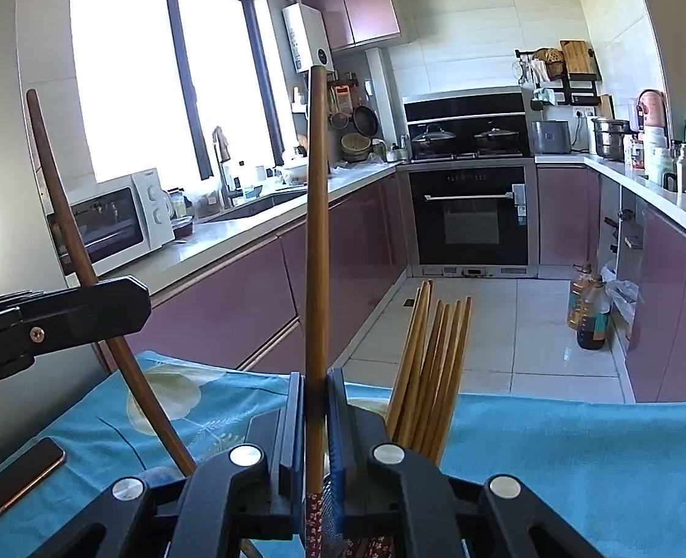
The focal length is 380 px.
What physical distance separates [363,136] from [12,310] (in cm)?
293.2

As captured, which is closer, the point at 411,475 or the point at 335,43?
the point at 411,475

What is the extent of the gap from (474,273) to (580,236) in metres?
0.773

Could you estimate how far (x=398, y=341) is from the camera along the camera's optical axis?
1905mm

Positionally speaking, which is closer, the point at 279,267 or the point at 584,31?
the point at 279,267

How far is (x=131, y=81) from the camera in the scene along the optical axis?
1.370m

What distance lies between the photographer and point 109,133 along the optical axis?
1.299 meters

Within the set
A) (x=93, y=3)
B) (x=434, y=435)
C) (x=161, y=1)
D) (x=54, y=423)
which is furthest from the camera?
(x=161, y=1)

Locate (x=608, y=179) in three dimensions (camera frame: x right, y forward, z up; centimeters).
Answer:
(130.7, 146.1, 49.1)

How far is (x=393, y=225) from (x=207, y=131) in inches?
51.12

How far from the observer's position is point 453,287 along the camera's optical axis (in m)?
2.385

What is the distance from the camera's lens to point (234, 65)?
2023 mm

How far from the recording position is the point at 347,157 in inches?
109.50

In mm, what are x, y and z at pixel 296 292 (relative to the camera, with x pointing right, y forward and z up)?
(-169, 1362, -50)

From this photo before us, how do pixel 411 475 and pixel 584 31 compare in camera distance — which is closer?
pixel 411 475

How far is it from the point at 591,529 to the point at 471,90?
273.1 cm

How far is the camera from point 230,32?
196.8 centimetres

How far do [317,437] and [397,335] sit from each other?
189.6cm

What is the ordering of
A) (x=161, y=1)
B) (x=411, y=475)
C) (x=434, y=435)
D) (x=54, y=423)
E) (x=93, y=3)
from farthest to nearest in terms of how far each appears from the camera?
(x=161, y=1) > (x=93, y=3) > (x=54, y=423) > (x=434, y=435) > (x=411, y=475)

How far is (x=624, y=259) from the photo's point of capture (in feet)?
4.425

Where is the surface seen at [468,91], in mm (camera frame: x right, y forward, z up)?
(918, 2356, 1330)

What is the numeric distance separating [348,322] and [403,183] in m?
1.091

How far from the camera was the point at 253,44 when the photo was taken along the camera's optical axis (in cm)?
215.1
